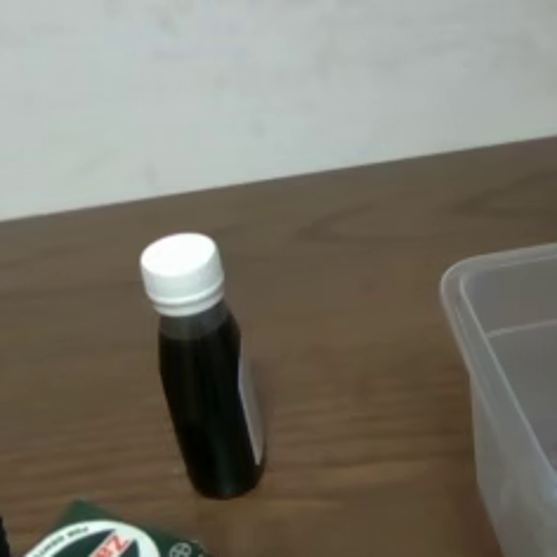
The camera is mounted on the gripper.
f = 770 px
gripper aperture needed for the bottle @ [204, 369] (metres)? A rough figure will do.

0.03

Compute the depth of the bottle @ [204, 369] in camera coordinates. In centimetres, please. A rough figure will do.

30

